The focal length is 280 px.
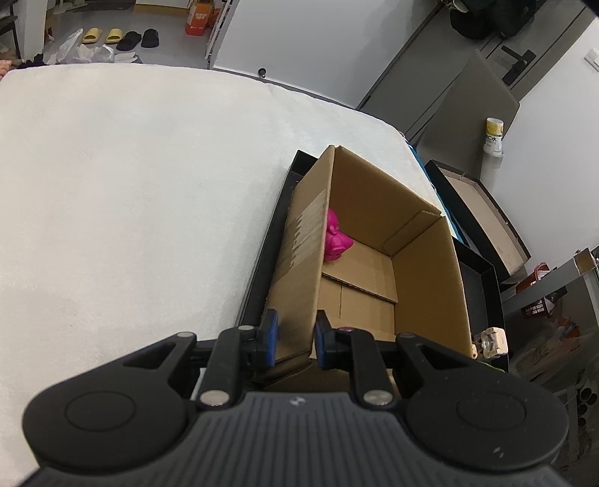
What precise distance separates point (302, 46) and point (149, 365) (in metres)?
1.576

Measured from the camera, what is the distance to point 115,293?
0.195 metres

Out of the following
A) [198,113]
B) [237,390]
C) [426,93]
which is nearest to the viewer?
[237,390]

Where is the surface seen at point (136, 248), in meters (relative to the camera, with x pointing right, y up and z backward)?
(-0.144, 0.002, -0.223)

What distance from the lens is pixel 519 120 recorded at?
2.354 ft

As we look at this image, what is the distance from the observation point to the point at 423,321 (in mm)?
249

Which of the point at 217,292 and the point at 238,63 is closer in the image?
the point at 217,292

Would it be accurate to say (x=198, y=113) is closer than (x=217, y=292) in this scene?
No

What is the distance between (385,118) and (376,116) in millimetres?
97

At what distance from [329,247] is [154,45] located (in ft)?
5.918

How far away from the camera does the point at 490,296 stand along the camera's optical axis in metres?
0.420

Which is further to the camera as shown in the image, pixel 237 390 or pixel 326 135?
pixel 326 135

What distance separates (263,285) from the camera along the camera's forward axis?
0.780 feet

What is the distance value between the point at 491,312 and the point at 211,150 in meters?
0.522

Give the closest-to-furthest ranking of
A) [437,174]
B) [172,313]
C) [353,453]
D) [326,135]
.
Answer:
1. [353,453]
2. [172,313]
3. [326,135]
4. [437,174]

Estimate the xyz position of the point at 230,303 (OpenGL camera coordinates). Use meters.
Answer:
(-0.058, -0.047, -0.240)

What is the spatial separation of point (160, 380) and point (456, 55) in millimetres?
1523

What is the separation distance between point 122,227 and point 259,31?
137.0cm

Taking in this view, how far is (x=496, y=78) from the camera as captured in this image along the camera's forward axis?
0.600 meters

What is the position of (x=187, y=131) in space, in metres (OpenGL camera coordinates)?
(-0.143, 0.157, -0.325)

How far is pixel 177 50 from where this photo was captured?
1278 millimetres

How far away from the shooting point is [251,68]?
1267 millimetres

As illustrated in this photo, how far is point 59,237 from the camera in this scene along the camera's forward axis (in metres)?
0.190
